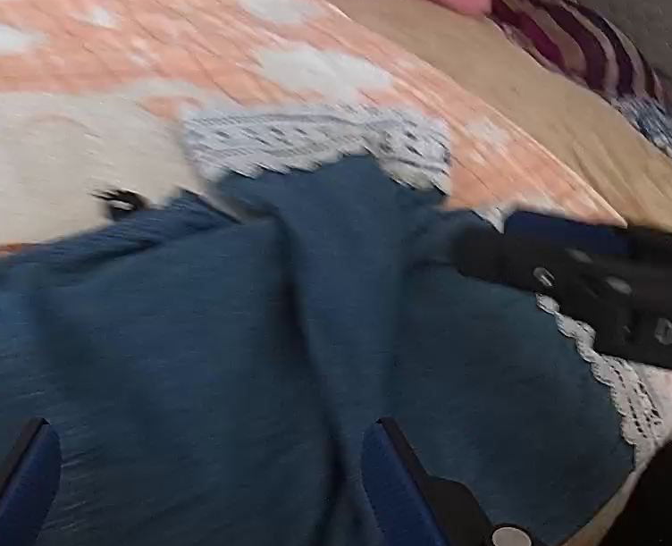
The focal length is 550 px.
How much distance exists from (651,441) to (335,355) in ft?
0.733

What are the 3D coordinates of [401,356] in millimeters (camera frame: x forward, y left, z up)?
(241, -30, -36)

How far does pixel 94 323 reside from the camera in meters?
0.182

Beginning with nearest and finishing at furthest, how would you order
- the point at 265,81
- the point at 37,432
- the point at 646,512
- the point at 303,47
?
the point at 37,432 → the point at 646,512 → the point at 265,81 → the point at 303,47

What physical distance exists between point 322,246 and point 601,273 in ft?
0.465

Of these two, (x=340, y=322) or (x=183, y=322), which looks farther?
(x=340, y=322)

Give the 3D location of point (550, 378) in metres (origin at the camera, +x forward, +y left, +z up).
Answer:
(0.282, -0.119, -0.054)

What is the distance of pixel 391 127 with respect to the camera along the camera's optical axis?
38.0 cm

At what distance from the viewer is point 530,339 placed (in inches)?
11.65

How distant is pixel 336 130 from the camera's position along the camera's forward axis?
1.189ft

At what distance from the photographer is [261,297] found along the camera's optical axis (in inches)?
8.95

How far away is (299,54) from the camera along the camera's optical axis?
50.2 cm

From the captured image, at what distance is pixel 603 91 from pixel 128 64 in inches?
41.17

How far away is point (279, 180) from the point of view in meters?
0.294

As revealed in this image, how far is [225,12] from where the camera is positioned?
529mm

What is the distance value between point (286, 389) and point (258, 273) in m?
0.052

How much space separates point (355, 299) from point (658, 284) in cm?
14.0

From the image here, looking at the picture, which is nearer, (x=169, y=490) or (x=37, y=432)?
(x=37, y=432)

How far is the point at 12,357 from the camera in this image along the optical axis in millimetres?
157

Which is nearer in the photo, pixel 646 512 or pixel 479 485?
pixel 479 485

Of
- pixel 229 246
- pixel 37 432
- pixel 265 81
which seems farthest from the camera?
pixel 265 81

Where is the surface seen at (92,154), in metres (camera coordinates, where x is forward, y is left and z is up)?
(0.290, 0.137, 0.070)

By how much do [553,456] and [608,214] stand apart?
1.140 ft
